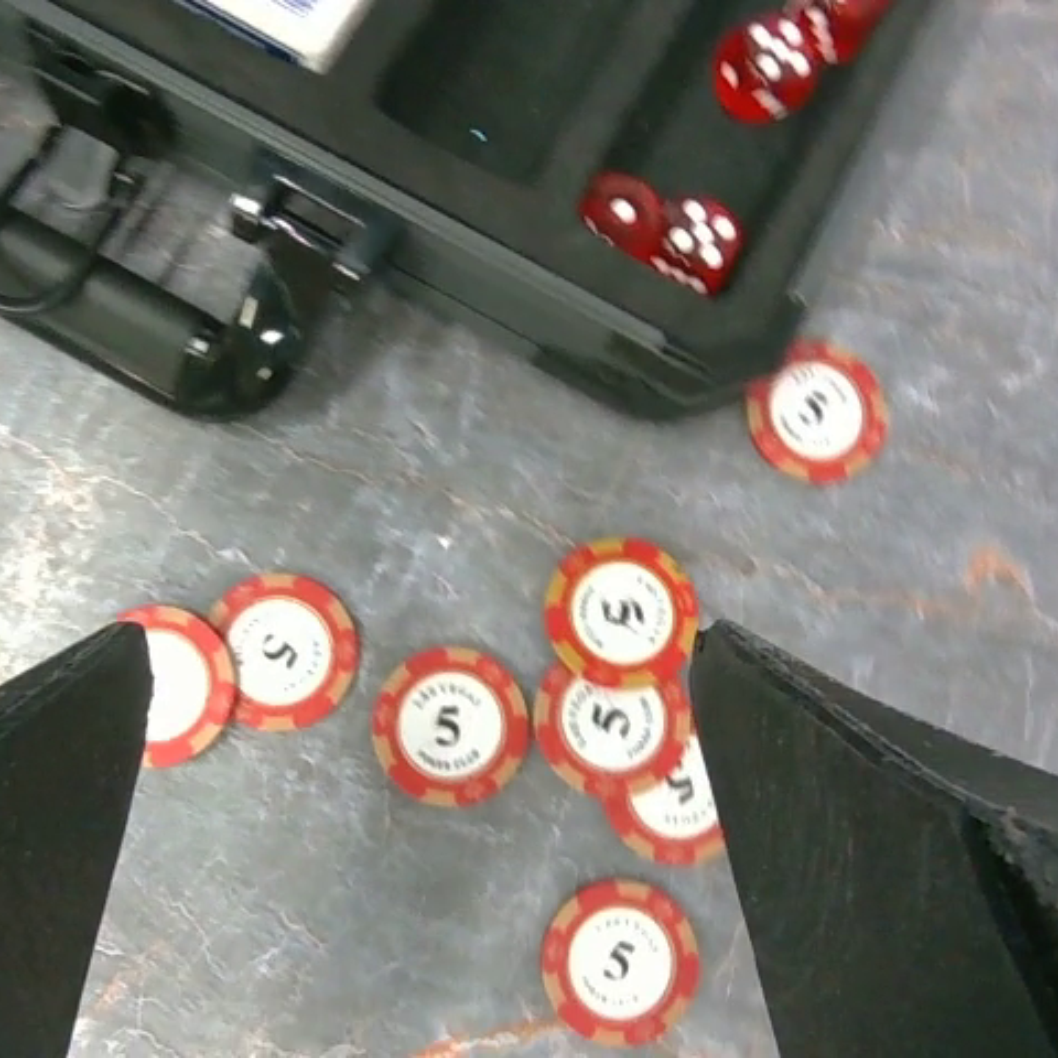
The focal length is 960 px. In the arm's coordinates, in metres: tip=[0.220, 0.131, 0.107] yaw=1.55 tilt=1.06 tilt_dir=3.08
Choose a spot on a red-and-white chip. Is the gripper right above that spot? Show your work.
Red-and-white chip: pixel (450, 726)
Going straight down, the gripper lands at: (394, 662)
Offset right in the image ~ 0.014 m
Offset up in the image ~ -0.016 m
Image right, in the arm's axes = (cos(yaw), sin(yaw)) = (cos(1.55), sin(1.55)) = (0.021, 1.000)
Image up, in the arm's axes = (-sin(yaw), cos(yaw)) = (-1.000, 0.021)
Move = offset right * image right + offset up * image up = 0.014 * (0.021, 1.000) + (-0.016) * (-1.000, 0.021) = (0.016, 0.014) m
Target = tip + move = (0.220, 0.131) + (0.016, 0.014) = (0.236, 0.145) m
Distance to move = sqrt(0.016**2 + 0.014**2) = 0.021 m
Lined up (within 0.02 m)? 0.021 >= 0.02, so no
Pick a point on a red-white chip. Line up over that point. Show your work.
Red-white chip: pixel (190, 662)
Going straight down, the gripper lands at: (394, 662)
Offset right in the image ~ -0.051 m
Offset up in the image ~ 0.000 m
Image right, in the arm's axes = (cos(yaw), sin(yaw)) = (cos(1.55), sin(1.55)) = (0.021, 1.000)
Image up, in the arm's axes = (-sin(yaw), cos(yaw)) = (-1.000, 0.021)
Move = offset right * image right + offset up * image up = -0.051 * (0.021, 1.000) + 0.000 * (-1.000, 0.021) = (-0.001, -0.051) m
Target = tip + move = (0.220, 0.131) + (-0.001, -0.051) = (0.219, 0.080) m
Distance to move = sqrt((-0.001)**2 + (-0.051)**2) = 0.051 m
Already lined up (within 0.02 m)? 0.051 >= 0.02, so no
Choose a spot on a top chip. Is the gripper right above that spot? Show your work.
Top chip: pixel (618, 596)
Going straight down, the gripper lands at: (394, 662)
Offset right in the image ~ 0.058 m
Offset up in the image ~ 0.017 m
Image right, in the arm's axes = (cos(yaw), sin(yaw)) = (cos(1.55), sin(1.55)) = (0.021, 1.000)
Image up, in the arm's axes = (-sin(yaw), cos(yaw)) = (-1.000, 0.021)
Move = offset right * image right + offset up * image up = 0.058 * (0.021, 1.000) + 0.017 * (-1.000, 0.021) = (-0.016, 0.058) m
Target = tip + move = (0.220, 0.131) + (-0.016, 0.058) = (0.204, 0.189) m
Distance to move = sqrt((-0.016)**2 + 0.058**2) = 0.060 m
Lined up (within 0.02 m)? 0.060 >= 0.02, so no
